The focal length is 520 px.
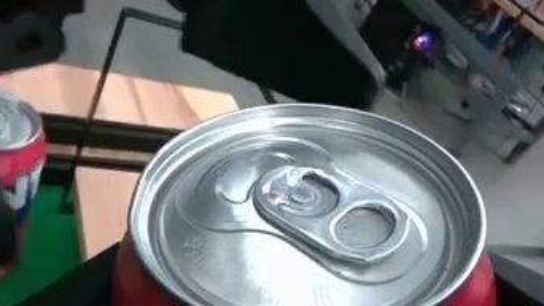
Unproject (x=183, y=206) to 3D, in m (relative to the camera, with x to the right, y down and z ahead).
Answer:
(-0.014, 0.008, 0.079)

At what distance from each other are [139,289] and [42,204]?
0.365m

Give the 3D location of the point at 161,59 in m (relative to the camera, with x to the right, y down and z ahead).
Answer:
(-0.513, -0.427, 2.405)

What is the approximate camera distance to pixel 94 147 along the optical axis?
0.469 m

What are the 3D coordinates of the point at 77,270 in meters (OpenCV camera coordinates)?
(-0.034, 0.020, 0.087)

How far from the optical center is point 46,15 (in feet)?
0.487

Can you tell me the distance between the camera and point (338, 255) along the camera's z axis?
71 mm

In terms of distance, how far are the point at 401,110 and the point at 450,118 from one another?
1.322 ft

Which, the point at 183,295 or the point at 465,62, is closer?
the point at 183,295

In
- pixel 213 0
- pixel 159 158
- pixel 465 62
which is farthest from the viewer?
pixel 465 62

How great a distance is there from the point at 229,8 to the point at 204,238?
78mm

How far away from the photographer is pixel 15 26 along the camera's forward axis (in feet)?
0.466

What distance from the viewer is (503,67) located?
2.904m

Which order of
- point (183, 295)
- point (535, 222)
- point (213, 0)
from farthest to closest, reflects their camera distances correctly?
1. point (535, 222)
2. point (213, 0)
3. point (183, 295)

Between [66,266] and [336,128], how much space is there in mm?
329

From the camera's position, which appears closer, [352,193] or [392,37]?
[352,193]

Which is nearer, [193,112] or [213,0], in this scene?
[213,0]

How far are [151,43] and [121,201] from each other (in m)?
2.227

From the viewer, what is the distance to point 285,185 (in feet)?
0.269

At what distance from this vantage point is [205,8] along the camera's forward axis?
14.4cm

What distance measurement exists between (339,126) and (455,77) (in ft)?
11.254

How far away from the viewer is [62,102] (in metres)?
0.505

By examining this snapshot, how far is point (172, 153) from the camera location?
3.45 inches
